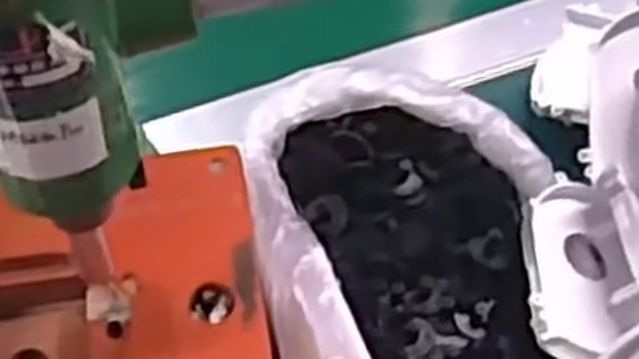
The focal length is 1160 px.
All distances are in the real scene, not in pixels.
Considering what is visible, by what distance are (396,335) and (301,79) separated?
0.399 ft

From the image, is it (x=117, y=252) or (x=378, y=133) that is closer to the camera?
(x=117, y=252)

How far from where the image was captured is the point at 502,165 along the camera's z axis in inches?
20.60

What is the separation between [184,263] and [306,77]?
11.3 centimetres

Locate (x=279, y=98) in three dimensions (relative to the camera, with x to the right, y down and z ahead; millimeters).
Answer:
(-18, -36, 517)

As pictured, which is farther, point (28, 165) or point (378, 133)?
point (378, 133)

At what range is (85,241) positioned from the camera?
1.278 ft

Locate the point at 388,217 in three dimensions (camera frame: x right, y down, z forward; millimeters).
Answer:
(30, 17, 511)

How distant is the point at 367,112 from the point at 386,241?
0.059m

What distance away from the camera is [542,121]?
55.6 centimetres

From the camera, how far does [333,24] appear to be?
1.192 meters

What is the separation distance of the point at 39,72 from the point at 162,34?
4.3cm

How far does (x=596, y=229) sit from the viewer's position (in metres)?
0.507

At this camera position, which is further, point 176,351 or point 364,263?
point 364,263

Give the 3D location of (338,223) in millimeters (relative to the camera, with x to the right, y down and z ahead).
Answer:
(9, 20, 514)

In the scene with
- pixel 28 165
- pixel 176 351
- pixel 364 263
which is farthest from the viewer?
pixel 364 263

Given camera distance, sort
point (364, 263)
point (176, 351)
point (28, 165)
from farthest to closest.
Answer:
point (364, 263), point (176, 351), point (28, 165)

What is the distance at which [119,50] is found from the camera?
0.323 metres

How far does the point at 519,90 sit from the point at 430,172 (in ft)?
0.259

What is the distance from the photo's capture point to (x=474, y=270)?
50.9cm

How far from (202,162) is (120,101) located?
0.147 meters

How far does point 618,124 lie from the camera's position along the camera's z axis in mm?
515

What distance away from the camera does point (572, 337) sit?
18.34 inches
